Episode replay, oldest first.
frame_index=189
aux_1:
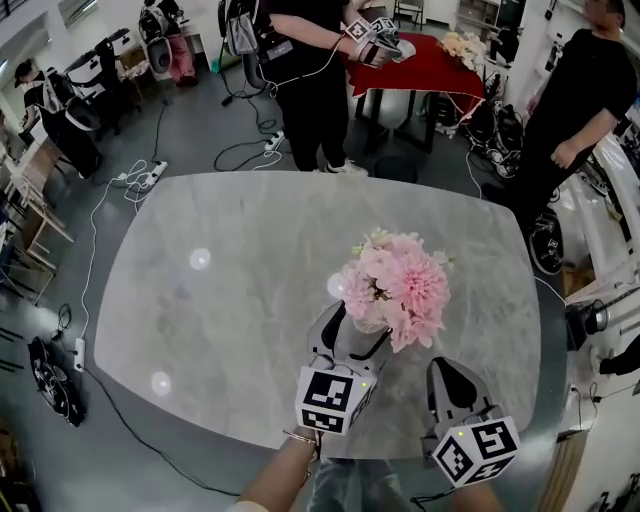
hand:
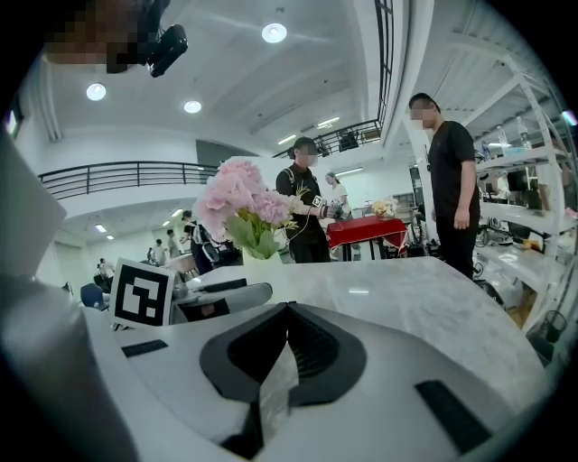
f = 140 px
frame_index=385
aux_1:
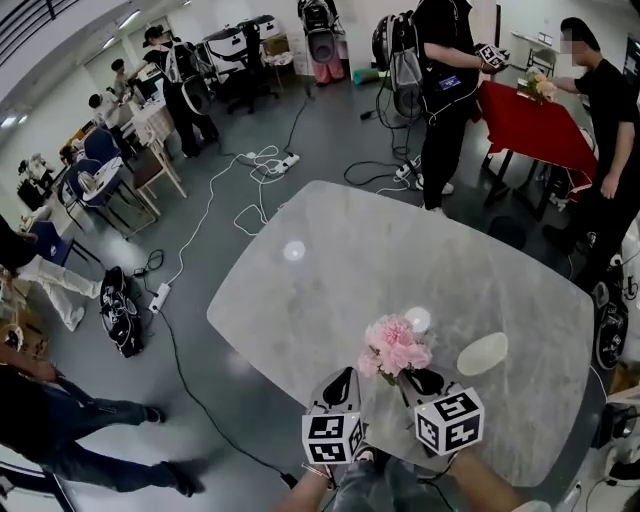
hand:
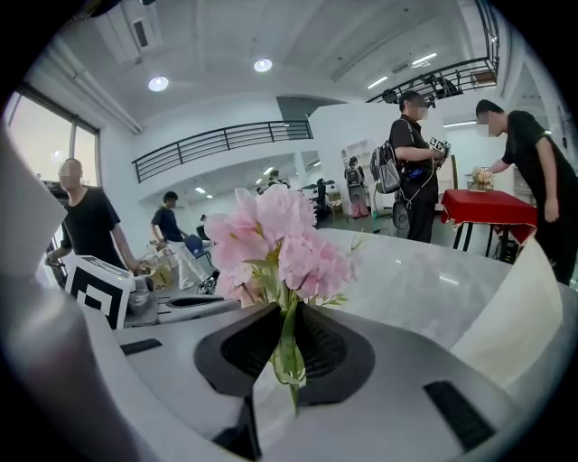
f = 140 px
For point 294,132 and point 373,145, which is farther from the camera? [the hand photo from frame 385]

Farther: point 294,132

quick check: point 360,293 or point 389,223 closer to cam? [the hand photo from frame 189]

Point 360,293.

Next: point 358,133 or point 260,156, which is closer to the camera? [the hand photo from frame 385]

Point 358,133, I think.

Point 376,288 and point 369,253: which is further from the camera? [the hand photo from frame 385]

It's point 369,253.

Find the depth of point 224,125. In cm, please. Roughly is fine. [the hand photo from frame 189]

Looks like 475 cm.

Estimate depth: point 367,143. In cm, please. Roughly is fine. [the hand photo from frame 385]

About 263 cm.

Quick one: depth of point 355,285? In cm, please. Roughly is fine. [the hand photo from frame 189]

Roughly 38 cm.

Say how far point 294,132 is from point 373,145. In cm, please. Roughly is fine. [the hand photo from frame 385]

I get 290 cm.

